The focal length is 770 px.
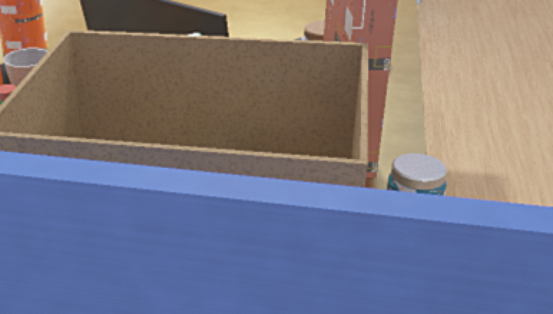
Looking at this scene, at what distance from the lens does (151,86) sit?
106.0 cm

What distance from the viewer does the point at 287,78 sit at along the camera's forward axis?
3.399ft

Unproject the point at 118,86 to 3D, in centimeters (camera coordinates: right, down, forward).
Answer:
(-22.0, -9.9, 106.5)

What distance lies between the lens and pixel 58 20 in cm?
168.2

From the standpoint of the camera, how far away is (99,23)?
132.2 cm

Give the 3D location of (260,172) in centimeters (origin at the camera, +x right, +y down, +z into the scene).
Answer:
(-1.7, 1.5, 76.8)

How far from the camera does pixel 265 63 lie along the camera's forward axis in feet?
3.374

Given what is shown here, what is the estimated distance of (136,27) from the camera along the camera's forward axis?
127.0cm

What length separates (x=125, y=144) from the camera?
2.522 ft

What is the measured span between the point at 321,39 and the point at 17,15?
552mm

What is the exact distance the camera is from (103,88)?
106.8cm

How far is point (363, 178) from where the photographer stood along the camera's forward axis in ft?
2.493

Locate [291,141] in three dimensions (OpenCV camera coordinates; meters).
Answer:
(0.019, -0.022, 1.083)
